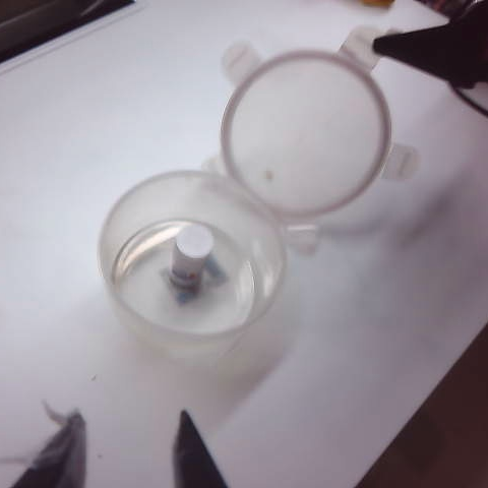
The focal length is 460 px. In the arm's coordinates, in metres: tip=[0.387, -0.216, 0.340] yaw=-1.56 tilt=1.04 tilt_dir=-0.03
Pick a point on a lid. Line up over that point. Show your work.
Lid: at (305, 131)
Going straight down, the gripper lands: below the image
Gap right in the image ≈ 0.136 m
Gap up in the image ≈ 0.284 m
Image right, in the arm's axes = (cos(yaw), sin(yaw)) = (cos(-1.56), sin(-1.56)) = (0.011, -1.000)
Image up, in the arm's axes = (-sin(yaw), cos(yaw)) = (1.000, 0.011)
Move = gap right * image right + gap up * image up = 0.136 * (0.011, -1.000) + 0.284 * (1.000, 0.011) = (0.285, -0.133) m
New position = tip + move = (0.387, -0.216) + (0.285, -0.133) = (0.672, -0.349) m
Length of the move = sqrt(0.285^2 + (-0.133)^2) = 0.315 m
Already lined up (within 0.02 m)? 0.315 >= 0.02, so no
